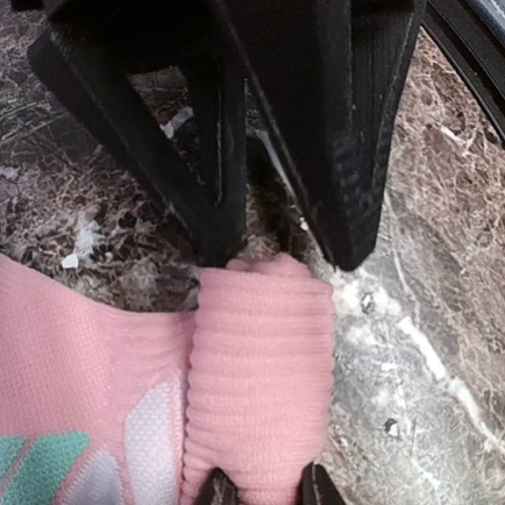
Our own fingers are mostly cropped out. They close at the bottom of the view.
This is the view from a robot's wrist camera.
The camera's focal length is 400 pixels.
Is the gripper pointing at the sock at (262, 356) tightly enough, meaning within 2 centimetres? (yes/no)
no

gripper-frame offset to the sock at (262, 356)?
left 0.2 centimetres, up 3.5 centimetres and forward 0.8 centimetres

